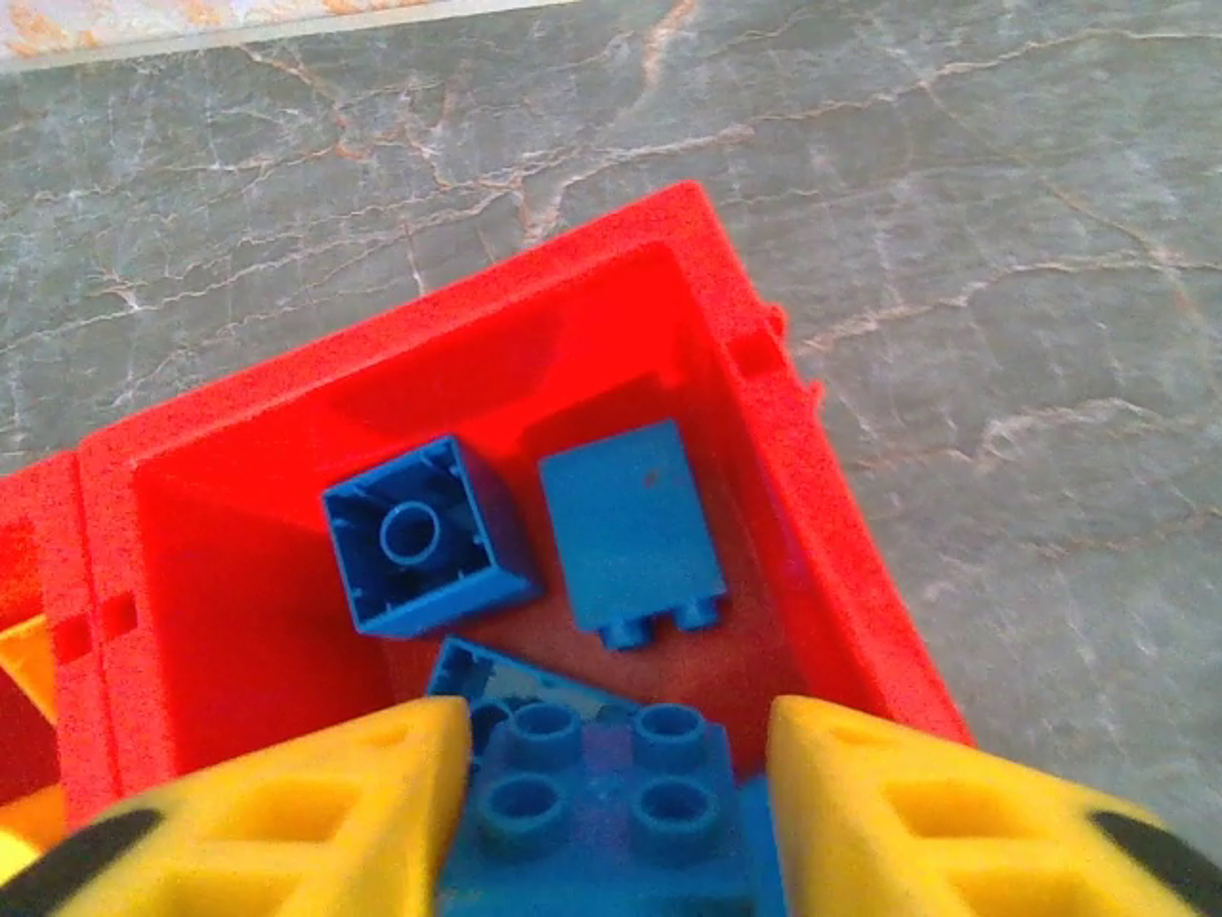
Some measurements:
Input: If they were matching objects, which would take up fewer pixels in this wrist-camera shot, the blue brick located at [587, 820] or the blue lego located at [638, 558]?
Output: the blue lego
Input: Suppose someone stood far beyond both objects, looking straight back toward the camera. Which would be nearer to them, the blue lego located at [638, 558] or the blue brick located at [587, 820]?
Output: the blue lego
